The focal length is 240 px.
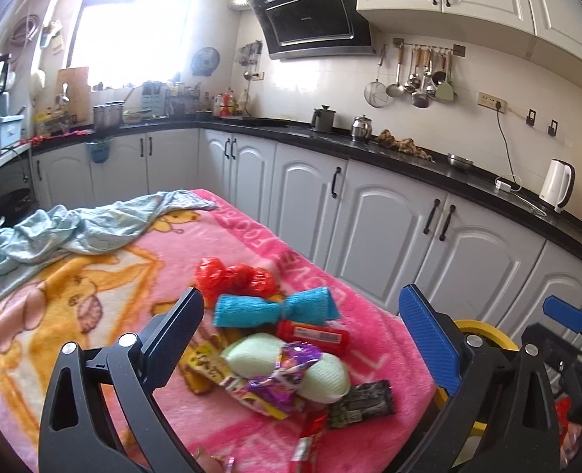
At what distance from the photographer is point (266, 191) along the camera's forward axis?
1.243 meters

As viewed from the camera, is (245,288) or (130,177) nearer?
(245,288)

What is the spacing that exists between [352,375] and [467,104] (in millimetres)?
1320

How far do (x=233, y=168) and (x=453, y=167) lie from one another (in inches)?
48.15

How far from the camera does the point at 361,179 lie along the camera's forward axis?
849 millimetres

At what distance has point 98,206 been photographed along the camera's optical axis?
3.909 ft

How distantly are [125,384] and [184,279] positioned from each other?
0.353m

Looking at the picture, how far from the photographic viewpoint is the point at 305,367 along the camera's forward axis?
0.184 metres

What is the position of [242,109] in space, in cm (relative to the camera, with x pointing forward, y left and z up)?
(184.8, 43.2, 109.0)

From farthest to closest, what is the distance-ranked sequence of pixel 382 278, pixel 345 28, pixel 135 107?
pixel 135 107
pixel 345 28
pixel 382 278

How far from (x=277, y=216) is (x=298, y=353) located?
1.062 metres

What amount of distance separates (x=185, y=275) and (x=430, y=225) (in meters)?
0.735

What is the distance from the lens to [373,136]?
4.008ft

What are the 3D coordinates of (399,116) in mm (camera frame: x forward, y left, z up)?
(1138, -611, 672)

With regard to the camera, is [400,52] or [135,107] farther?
[135,107]

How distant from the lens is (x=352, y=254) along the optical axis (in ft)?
3.211

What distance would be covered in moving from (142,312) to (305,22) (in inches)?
68.74

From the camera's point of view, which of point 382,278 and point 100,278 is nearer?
point 100,278

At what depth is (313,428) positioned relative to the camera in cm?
17.5

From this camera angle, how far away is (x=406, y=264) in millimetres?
817

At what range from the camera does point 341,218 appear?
96.4 cm

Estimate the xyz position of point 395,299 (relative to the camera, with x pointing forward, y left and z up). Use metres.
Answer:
(0.887, -0.422, -0.260)

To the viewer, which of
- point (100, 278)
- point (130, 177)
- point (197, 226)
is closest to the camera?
point (100, 278)
